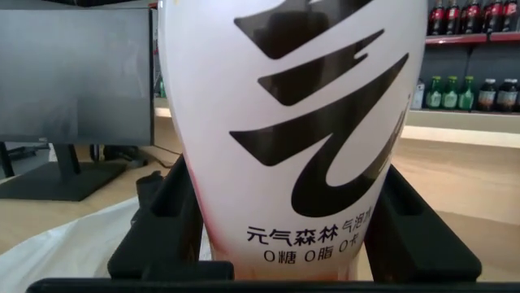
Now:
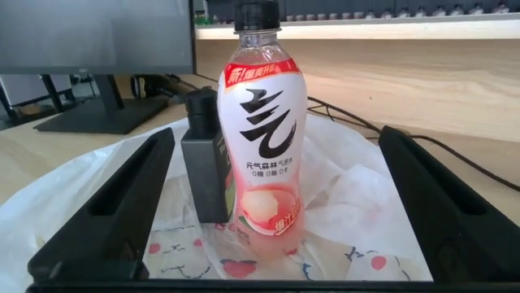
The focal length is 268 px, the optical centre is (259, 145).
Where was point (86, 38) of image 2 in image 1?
[50, 111]
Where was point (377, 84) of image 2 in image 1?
hidden
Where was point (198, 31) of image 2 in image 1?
[157, 110]
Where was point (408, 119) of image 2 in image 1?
hidden
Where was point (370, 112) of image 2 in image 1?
hidden
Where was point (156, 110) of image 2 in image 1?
[113, 176]
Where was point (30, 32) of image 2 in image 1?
out of view
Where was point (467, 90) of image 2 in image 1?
hidden
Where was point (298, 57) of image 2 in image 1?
hidden
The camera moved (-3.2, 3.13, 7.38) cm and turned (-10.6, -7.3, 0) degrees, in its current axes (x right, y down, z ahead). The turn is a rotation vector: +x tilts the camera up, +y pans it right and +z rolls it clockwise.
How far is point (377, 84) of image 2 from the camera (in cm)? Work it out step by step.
Same point in image 1: hidden, so can't triangulate
Depth by eye ≈ 46.6 cm
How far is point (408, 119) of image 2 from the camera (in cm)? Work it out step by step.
Same point in image 1: hidden, so can't triangulate
Depth by eye ≈ 46.5 cm
